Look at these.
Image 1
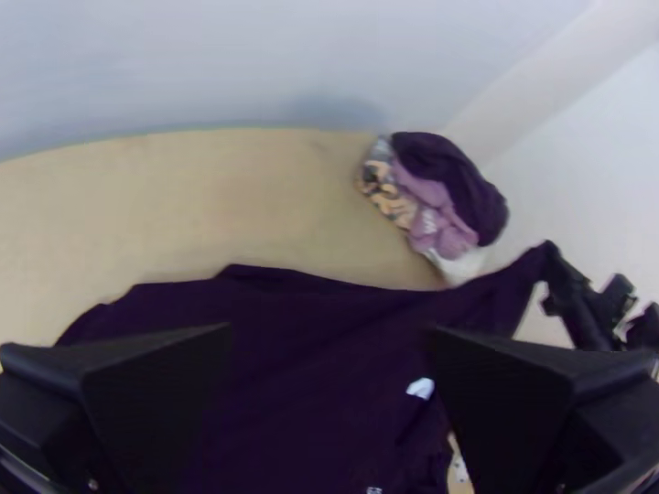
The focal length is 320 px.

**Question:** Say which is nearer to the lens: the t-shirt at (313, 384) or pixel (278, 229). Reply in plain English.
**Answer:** The t-shirt at (313, 384) is in front.

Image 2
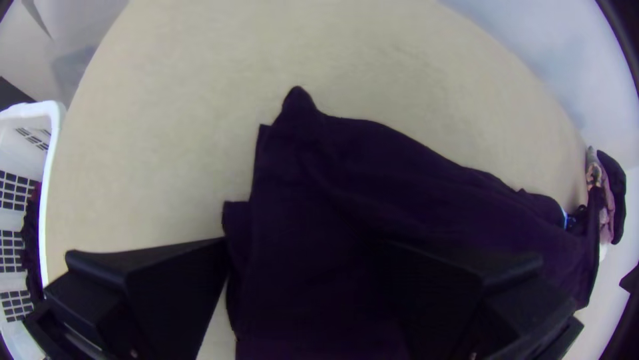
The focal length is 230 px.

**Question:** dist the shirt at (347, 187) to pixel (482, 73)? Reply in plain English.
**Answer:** It comes to 21.8 cm.

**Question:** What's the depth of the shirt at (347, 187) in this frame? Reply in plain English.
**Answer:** The shirt at (347, 187) sits about 11.7 cm away.

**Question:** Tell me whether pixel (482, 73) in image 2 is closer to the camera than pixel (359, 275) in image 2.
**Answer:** No

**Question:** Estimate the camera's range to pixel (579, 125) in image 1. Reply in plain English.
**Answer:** 121.1 cm or so.

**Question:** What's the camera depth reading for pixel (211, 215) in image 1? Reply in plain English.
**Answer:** About 38.5 cm from the camera.

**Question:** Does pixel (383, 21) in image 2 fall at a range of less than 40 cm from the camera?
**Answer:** Yes

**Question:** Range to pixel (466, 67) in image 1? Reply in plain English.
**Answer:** I'd say 64.3 cm.

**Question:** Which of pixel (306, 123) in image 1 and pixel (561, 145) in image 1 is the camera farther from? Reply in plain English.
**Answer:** pixel (561, 145) in image 1

